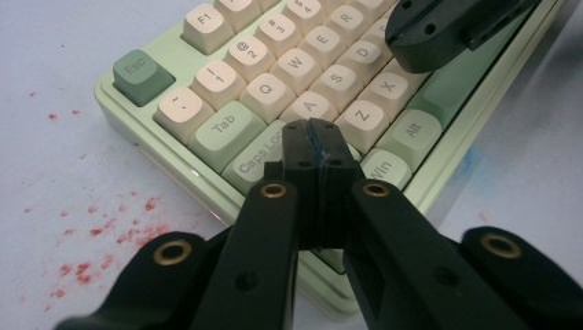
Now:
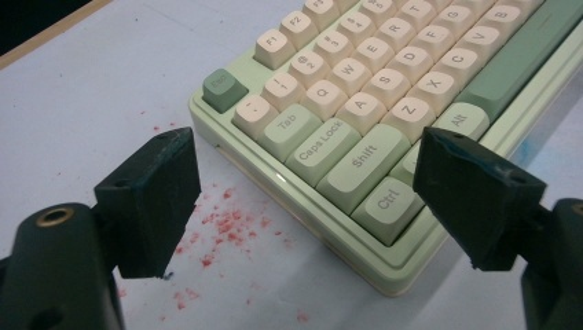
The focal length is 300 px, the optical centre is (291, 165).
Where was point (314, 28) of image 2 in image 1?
[256, 7]
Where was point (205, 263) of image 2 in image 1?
hidden
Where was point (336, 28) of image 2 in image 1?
[281, 10]
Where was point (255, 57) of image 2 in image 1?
[183, 36]
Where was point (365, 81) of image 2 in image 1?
[314, 78]
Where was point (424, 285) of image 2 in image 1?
hidden
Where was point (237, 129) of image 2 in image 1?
[160, 129]
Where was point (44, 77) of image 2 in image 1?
out of view
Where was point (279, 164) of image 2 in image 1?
[215, 175]
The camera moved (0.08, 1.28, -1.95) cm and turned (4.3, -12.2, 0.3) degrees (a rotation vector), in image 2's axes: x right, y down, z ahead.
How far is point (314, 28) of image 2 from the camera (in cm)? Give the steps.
Same point in image 1: (256, 7)
Lens distortion: small
Corrected for the turn = (256, 7) rotated by (-4.3, 12.2, -0.3) degrees = (320, 35)
Shift in y = 35 - 28 = 7 px, too small to triangulate
Estimated depth ≈ 16.7 cm
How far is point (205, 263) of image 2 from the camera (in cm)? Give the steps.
Same point in image 1: hidden, so can't triangulate
Estimated depth ≈ 14.2 cm
